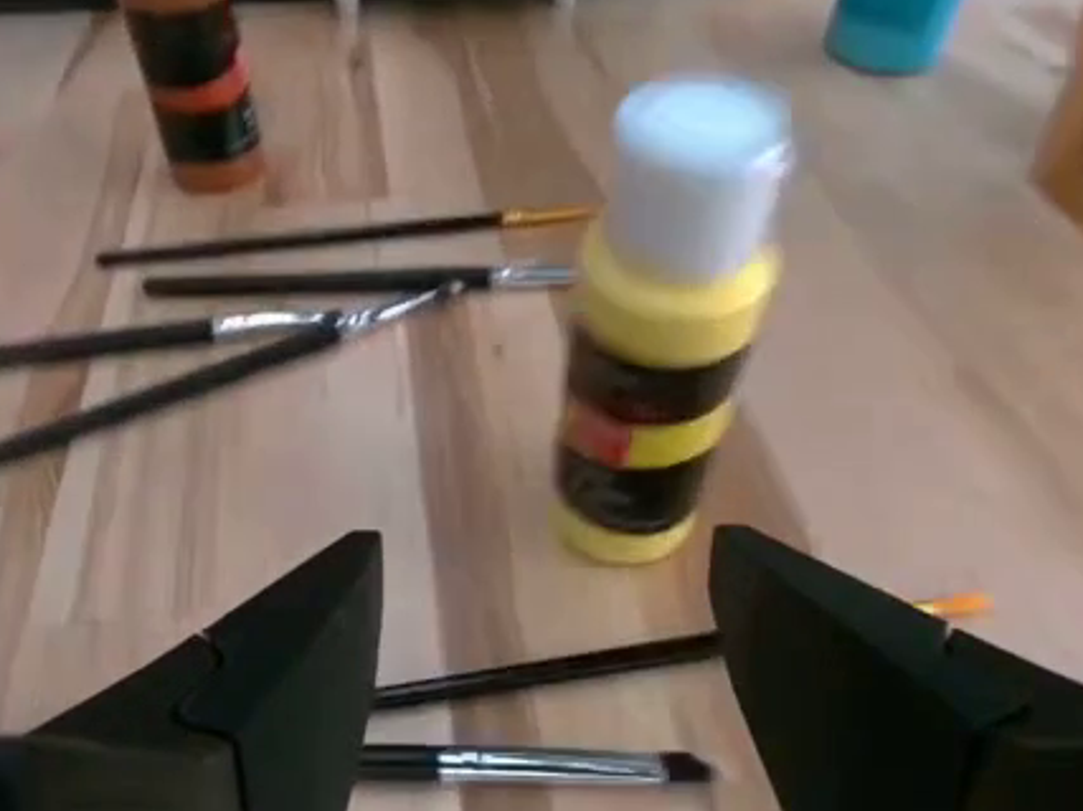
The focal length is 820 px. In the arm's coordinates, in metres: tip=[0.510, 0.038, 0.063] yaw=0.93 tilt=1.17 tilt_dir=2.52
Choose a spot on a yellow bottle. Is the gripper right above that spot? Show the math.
Yellow bottle: at (678, 254)
Going straight down, the gripper lands at: (552, 761)
Error right in the image ≈ 0.020 m
Error up in the image ≈ 0.044 m
Image right, in the arm's axes = (cos(yaw), sin(yaw)) = (cos(0.93), sin(0.93)) = (0.598, 0.802)
Image up, in the arm's axes = (-sin(yaw), cos(yaw)) = (-0.802, 0.598)
Move = error right × image right + error up × image up = 0.020 × (0.598, 0.802) + 0.044 × (-0.802, 0.598) = (-0.023, 0.042) m
Target = tip + move = (0.510, 0.038) + (-0.023, 0.042) = (0.487, 0.080) m
Distance to move = √((-0.023)² + 0.042²) = 0.048 m
Lined up (within 0.02 m)? 0.048 ≥ 0.02, so no
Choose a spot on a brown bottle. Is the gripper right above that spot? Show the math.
Brown bottle: at (181, 82)
Going straight down, the gripper lands at: (552, 761)
Error right in the image ≈ -0.108 m
Error up in the image ≈ 0.193 m
Image right, in the arm's axes = (cos(yaw), sin(yaw)) = (cos(0.93), sin(0.93)) = (0.598, 0.802)
Image up, in the arm's axes = (-sin(yaw), cos(yaw)) = (-0.802, 0.598)
Move = error right × image right + error up × image up = -0.108 × (0.598, 0.802) + 0.193 × (-0.802, 0.598) = (-0.219, 0.029) m
Target = tip + move = (0.510, 0.038) + (-0.219, 0.029) = (0.291, 0.067) m
Distance to move = √((-0.219)² + 0.029²) = 0.221 m
Lined up (within 0.02 m)? 0.221 ≥ 0.02, so no
